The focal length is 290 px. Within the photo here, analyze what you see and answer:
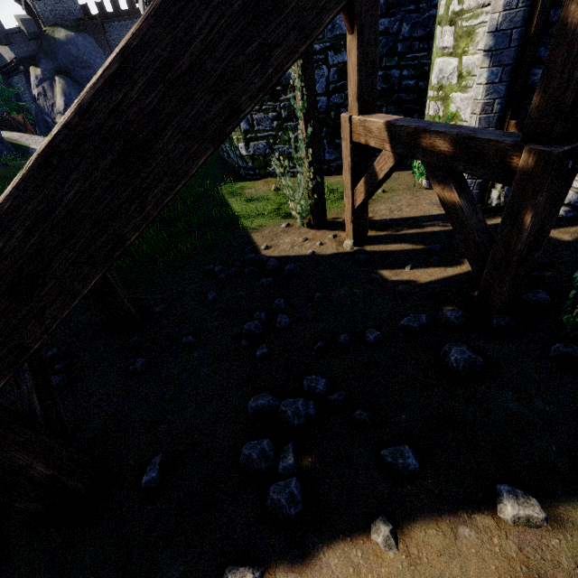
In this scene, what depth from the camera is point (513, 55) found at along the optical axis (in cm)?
493

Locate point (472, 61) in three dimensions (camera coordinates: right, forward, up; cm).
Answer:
(377, 593, 466)

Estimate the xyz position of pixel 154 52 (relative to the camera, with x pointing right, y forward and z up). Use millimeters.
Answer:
(-549, 1184, 967)

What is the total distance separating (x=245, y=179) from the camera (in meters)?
11.5

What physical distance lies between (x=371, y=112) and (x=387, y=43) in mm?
6489

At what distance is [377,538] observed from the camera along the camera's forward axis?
1685 mm

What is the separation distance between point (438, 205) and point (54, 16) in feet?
176

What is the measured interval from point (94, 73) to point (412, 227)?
48.2 m

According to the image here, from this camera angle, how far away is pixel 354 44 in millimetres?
4176

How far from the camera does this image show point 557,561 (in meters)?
1.51

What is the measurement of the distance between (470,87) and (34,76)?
5042 centimetres

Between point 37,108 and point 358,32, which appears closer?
point 358,32

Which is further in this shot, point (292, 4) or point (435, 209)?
point (435, 209)

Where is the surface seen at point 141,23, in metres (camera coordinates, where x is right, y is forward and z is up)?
(-0.57, 1.12, 1.03)

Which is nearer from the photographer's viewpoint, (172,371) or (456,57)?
(172,371)

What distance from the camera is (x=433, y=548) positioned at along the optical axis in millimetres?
1619

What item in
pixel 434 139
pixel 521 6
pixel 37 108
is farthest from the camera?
pixel 37 108

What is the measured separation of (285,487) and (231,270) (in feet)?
15.8

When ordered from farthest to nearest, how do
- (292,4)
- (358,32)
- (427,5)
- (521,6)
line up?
(427,5)
(521,6)
(358,32)
(292,4)

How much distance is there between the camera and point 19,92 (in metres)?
42.6

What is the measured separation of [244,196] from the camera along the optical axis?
1007cm

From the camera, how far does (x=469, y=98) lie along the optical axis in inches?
247

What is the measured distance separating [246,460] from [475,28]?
8330 millimetres
